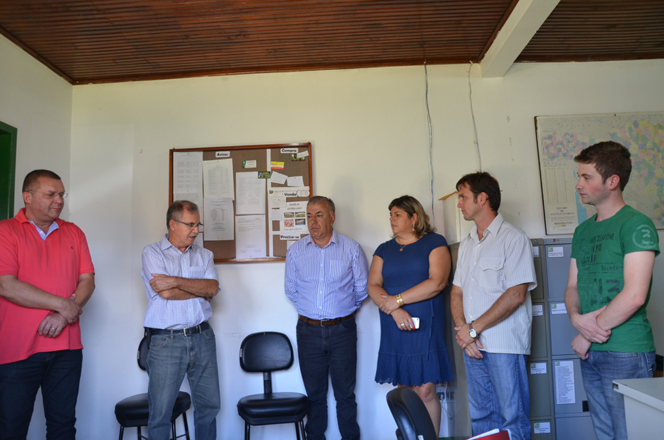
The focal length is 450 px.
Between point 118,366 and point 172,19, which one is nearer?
point 172,19

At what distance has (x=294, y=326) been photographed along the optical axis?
351 centimetres

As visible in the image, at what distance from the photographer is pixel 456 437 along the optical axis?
3186 mm

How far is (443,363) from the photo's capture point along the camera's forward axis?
283 centimetres

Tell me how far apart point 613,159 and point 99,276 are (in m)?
3.56

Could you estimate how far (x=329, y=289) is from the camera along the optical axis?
3088 mm

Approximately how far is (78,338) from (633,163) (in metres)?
4.12

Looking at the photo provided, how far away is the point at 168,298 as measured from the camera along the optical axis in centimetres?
268

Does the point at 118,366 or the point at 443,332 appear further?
the point at 118,366

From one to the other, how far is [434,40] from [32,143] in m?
3.08

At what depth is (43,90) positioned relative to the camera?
137 inches

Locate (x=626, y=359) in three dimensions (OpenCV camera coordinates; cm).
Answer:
(121, 57, 188)

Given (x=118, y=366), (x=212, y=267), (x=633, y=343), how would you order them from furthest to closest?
(x=118, y=366), (x=212, y=267), (x=633, y=343)

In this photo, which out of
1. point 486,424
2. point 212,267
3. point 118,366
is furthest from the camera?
point 118,366

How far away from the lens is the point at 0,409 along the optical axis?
232cm

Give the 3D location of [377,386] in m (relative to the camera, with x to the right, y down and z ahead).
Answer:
(0.35, 1.26, 3.45)

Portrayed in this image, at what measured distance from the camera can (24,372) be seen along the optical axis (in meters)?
2.37

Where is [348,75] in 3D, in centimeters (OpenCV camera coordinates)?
(14, -119, 374)

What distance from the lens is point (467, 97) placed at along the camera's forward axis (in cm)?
370

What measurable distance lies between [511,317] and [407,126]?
5.96 feet

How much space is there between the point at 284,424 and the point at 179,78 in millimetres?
2893

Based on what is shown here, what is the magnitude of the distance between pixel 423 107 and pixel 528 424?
2.40 meters

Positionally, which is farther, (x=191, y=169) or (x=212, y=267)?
(x=191, y=169)
